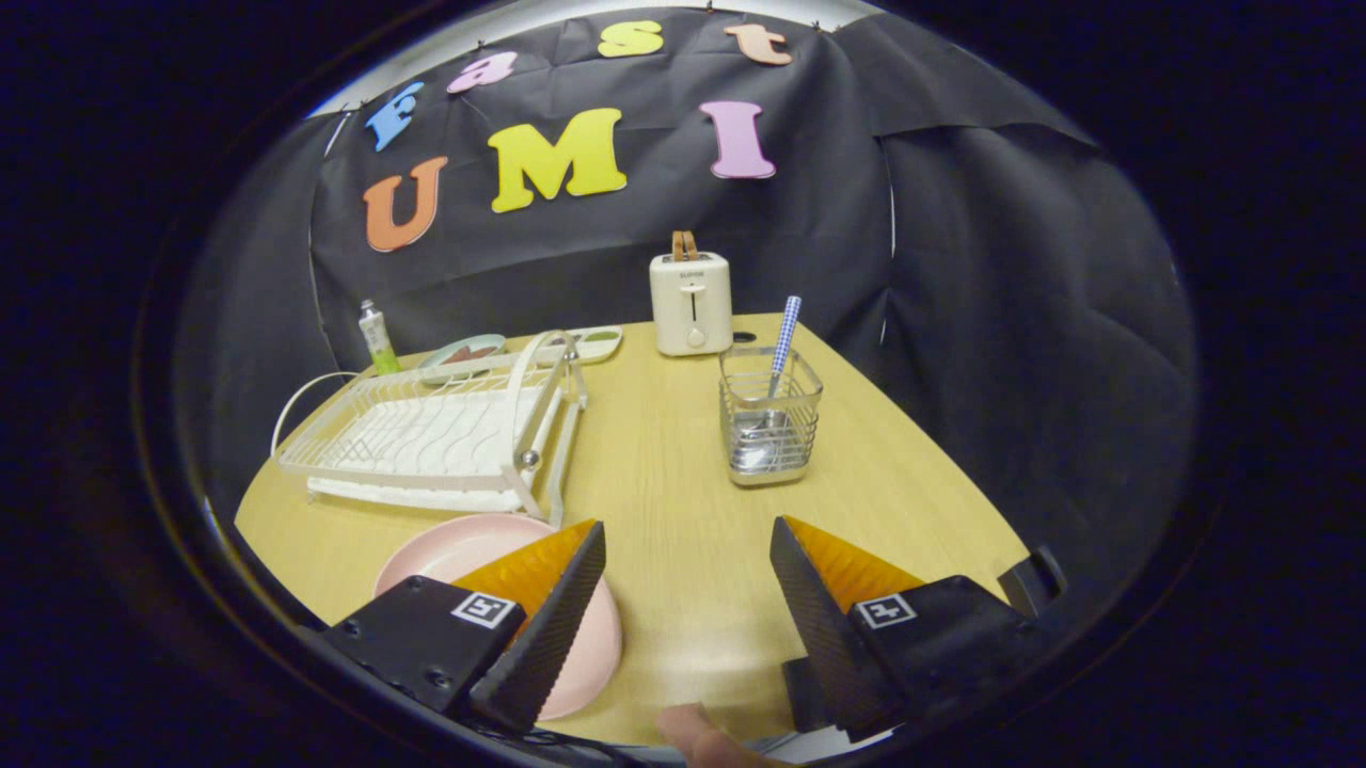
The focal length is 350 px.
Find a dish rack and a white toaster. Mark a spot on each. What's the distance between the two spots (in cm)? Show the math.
Dish rack: pixel (429, 438), depth ≈ 34.9 cm
White toaster: pixel (689, 281), depth ≈ 47.8 cm
Offset across the image ≈ 42.7 cm
Depth offset = 47.8 - 34.9 = 12.9 cm
Distance = sqrt(offset across the image^2 + depth offset^2) = sqrt(42.7^2 + 12.9^2) = 44.6 cm
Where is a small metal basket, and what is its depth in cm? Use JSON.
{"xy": [765, 412], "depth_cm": 26.5}
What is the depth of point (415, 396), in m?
0.48
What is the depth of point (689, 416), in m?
0.41
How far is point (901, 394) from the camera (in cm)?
84.8
